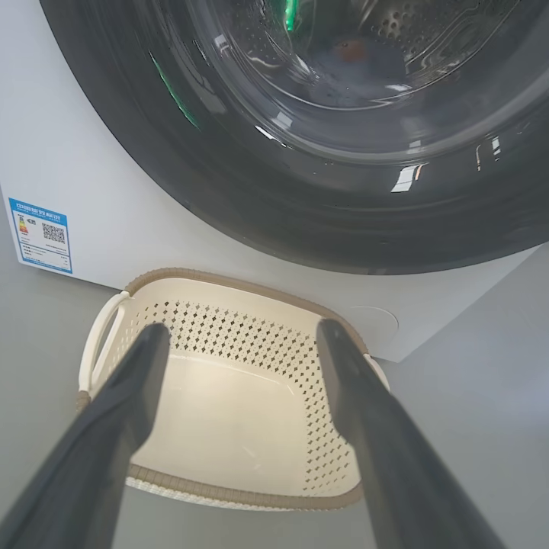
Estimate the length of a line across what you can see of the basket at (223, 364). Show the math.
Real size ≈ 23.1 cm
Edge pixels: (216, 505), (228, 279)
Apparent size = √((228 − 216)² + (505 − 279)²) = 226 px
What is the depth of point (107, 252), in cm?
46.1
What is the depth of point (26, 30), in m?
0.28
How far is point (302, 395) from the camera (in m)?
0.51
